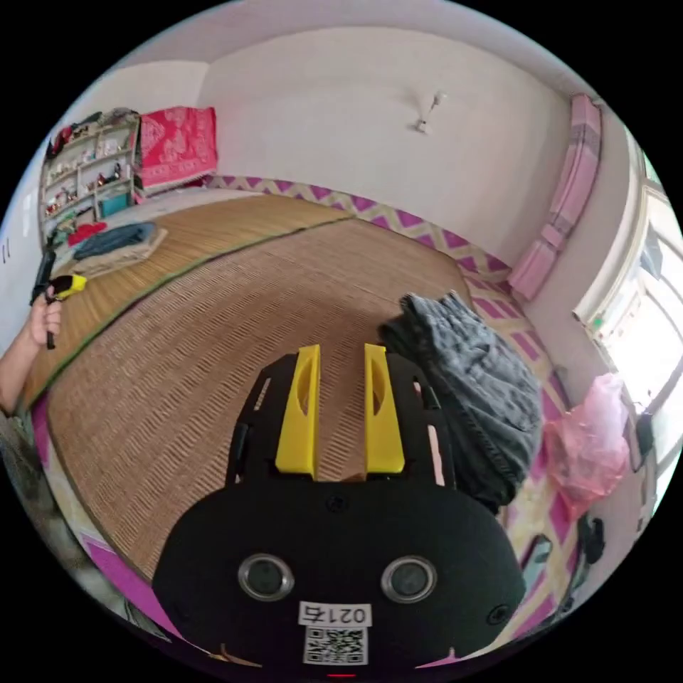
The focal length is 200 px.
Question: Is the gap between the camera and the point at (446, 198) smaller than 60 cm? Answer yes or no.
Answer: No

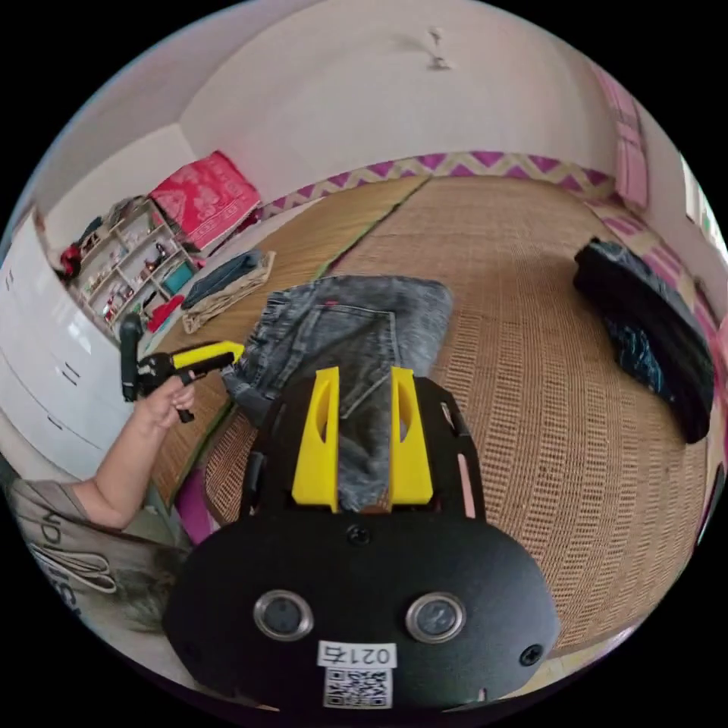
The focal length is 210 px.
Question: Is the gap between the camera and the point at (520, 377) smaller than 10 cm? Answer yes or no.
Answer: No

